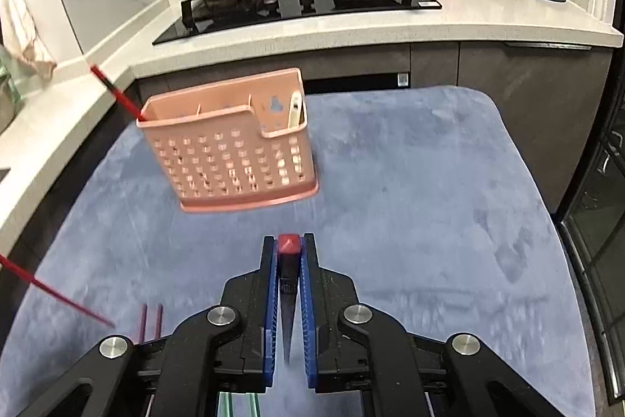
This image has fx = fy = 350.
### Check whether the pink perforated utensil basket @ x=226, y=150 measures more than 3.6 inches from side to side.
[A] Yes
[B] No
[A]

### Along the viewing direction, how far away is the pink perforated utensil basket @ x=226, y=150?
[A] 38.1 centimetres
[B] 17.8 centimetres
[A]

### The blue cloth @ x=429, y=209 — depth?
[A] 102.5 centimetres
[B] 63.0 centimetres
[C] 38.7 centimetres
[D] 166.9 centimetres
[C]

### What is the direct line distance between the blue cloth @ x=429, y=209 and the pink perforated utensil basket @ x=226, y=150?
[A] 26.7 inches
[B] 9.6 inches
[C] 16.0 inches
[B]

